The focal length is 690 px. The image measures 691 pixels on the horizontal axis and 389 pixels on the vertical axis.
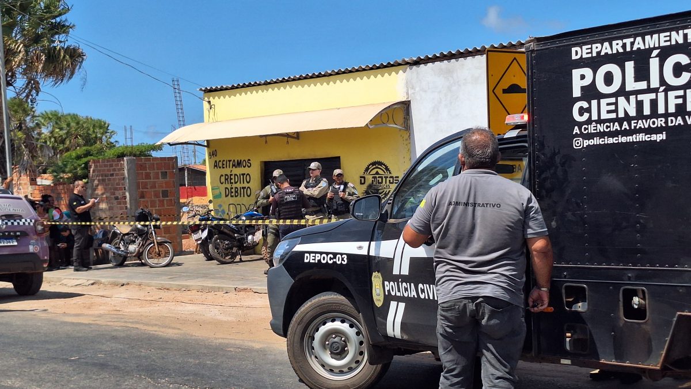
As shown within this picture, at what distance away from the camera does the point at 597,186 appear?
397 centimetres

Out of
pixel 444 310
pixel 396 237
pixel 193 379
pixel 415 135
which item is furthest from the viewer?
pixel 415 135

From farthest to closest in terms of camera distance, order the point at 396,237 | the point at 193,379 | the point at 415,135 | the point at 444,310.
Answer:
the point at 415,135
the point at 193,379
the point at 396,237
the point at 444,310

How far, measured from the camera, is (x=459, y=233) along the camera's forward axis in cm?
374

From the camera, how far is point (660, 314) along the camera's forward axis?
12.3 feet

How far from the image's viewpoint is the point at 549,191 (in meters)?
4.16

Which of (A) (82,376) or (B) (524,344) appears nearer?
(B) (524,344)

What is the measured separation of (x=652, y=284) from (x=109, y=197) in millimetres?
14661

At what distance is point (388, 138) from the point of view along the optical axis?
13.6 meters

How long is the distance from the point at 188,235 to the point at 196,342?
1710cm

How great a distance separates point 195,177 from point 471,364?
53.4m

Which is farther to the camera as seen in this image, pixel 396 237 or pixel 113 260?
pixel 113 260

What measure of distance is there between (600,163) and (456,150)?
44.0 inches

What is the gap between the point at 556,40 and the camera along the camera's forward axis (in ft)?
13.6

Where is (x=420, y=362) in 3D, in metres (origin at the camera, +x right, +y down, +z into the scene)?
(0.71, 1.58, 6.51)

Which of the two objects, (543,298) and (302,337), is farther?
(302,337)

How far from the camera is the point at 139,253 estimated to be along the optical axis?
1450cm

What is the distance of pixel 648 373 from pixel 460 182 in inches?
60.3

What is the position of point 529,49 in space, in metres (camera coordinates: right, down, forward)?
(1.14, -0.90, 4.26)

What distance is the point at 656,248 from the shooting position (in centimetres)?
376

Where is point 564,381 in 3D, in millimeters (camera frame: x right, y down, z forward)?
(1793, 1535, 5664)

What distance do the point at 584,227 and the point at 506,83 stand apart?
86.4 inches

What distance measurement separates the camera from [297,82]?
14859mm
